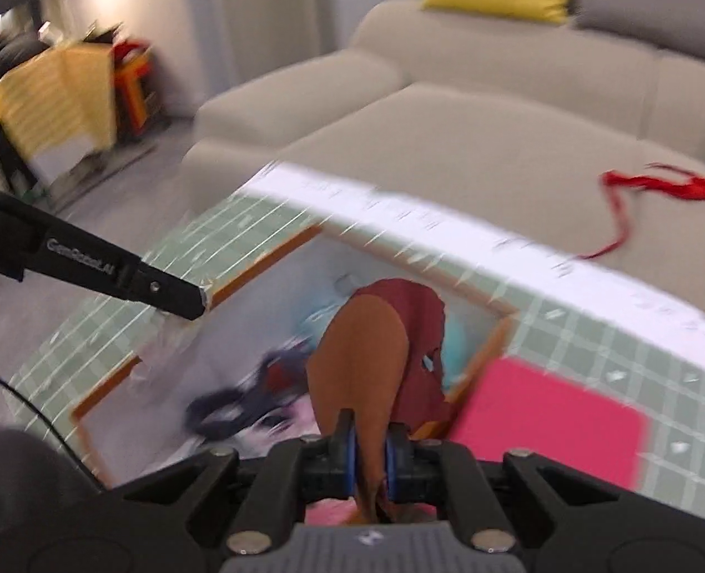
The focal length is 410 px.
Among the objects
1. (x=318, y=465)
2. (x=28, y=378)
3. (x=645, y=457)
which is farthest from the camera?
(x=28, y=378)

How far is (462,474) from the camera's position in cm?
7.5

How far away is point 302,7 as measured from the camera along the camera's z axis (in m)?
2.44

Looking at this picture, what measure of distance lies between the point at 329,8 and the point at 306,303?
109.79 inches

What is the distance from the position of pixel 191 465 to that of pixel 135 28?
10.537 ft

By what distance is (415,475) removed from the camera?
0.282ft

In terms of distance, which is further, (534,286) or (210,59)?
(210,59)

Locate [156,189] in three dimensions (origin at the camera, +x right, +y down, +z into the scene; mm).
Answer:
(-975, -496, 1879)

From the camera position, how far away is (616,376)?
367 millimetres

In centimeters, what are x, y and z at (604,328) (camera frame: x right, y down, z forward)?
(28.8, 4.3, 41.4)

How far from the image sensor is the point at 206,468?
0.250 feet

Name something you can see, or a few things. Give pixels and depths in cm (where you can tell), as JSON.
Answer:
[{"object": "pink box", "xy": [551, 422], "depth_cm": 22.6}, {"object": "bag", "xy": [168, 339]}]

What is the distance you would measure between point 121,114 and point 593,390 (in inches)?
117.41

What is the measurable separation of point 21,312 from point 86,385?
1478 millimetres

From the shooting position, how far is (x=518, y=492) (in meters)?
0.07

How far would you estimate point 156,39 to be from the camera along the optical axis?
7.100ft

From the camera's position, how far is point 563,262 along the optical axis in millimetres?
505
